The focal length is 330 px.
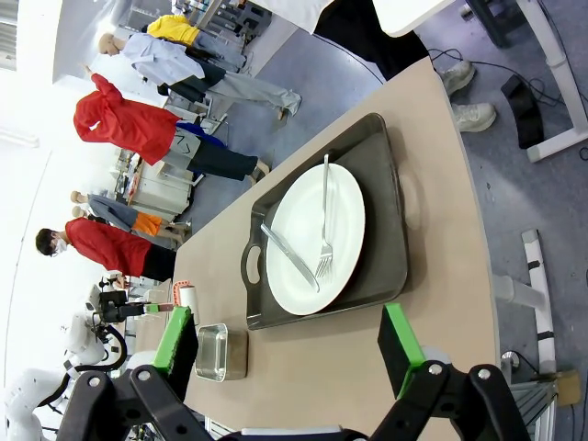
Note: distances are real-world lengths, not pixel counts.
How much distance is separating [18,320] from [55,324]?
550mm

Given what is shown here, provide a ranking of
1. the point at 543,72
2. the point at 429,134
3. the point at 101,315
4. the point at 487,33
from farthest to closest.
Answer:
the point at 487,33
the point at 543,72
the point at 101,315
the point at 429,134

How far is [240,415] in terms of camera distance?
2.071 ft

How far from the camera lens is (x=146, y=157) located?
2.35 meters

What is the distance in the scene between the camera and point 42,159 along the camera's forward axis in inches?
155.98

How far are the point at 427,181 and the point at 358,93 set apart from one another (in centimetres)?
172.4

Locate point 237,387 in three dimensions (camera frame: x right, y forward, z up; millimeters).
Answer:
(-127, 670, -354)

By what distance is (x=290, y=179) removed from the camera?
0.65 m

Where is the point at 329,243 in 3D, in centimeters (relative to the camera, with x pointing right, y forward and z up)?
(5.4, 51.7, -2.7)

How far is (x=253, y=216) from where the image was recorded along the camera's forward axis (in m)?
0.74

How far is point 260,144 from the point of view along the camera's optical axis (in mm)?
2975

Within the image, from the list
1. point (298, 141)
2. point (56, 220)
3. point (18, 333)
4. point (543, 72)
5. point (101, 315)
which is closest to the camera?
point (101, 315)

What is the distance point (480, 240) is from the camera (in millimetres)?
328

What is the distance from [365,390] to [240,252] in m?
0.49

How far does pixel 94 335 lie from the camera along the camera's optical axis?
776 mm

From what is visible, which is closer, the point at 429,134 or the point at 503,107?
the point at 429,134

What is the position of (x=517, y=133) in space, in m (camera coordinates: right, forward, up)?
(0.820, 0.998, 0.343)

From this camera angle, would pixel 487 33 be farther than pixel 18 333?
No

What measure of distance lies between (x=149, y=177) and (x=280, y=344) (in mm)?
4181

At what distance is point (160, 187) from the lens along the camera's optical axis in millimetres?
4251

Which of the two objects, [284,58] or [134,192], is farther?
[134,192]

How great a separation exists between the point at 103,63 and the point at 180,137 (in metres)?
2.96

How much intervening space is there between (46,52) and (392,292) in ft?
16.96
